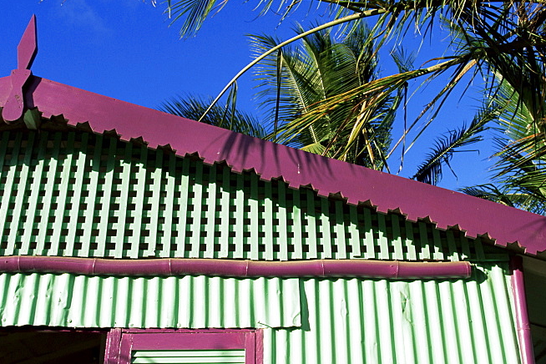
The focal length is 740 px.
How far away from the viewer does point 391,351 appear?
5.52 m

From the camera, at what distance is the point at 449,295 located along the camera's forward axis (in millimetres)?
5745

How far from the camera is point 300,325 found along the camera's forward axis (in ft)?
18.3

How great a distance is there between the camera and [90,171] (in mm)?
6048

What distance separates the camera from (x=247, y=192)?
603 centimetres

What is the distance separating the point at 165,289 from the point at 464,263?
232cm

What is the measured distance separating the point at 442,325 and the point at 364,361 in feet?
2.18

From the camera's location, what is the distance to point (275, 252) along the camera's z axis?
5829mm

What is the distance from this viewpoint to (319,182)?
5840 millimetres

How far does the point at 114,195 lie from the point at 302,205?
4.98ft

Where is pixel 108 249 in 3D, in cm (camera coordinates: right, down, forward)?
(-127, 52, 575)

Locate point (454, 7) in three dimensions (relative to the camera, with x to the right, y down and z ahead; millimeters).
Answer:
(1366, -1315, 5494)

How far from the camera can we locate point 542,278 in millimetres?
6056

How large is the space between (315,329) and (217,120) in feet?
26.9

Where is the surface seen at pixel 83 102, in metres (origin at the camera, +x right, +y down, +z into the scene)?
(-1.52, -0.64, 5.92)

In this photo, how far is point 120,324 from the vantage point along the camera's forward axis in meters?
5.47

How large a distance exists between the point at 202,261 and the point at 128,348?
2.70 ft

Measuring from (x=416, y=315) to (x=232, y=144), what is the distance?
1948 millimetres
